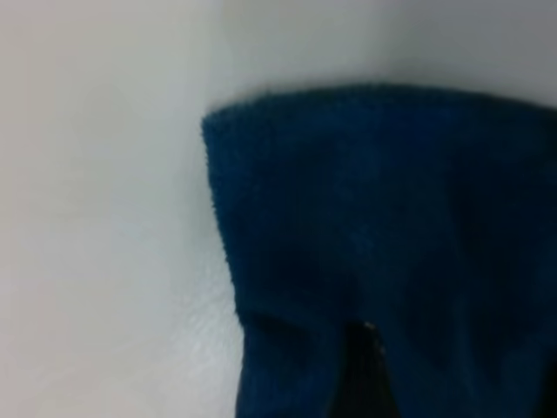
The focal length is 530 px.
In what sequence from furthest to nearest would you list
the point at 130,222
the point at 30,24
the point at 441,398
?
the point at 441,398 > the point at 130,222 > the point at 30,24

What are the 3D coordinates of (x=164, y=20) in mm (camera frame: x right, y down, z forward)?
(-27, -48, 133)

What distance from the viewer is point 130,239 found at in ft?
0.51

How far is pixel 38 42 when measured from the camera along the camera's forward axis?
0.436 ft

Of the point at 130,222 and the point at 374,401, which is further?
the point at 130,222

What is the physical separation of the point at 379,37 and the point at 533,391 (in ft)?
0.42

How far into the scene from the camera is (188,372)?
0.571 ft

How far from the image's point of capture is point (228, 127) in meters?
0.15

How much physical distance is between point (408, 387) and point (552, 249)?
63 mm

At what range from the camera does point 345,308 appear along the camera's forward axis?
0.17 m

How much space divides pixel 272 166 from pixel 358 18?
47mm

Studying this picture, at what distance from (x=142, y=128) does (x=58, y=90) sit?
0.02 meters

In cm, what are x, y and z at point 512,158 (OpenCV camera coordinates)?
(7.2, -1.7, 16.2)

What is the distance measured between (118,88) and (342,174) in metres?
0.07

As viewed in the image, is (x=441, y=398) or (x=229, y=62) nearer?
(x=229, y=62)

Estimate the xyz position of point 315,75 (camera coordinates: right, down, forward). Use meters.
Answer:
(0.011, -0.037, 0.142)

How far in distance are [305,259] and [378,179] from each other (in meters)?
0.03

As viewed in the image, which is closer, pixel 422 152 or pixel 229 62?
pixel 229 62

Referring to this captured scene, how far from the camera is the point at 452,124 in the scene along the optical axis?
0.16m

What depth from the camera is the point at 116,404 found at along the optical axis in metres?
0.18

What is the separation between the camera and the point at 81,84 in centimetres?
13.8

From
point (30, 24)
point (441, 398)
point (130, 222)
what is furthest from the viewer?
point (441, 398)

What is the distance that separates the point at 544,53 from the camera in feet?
0.46
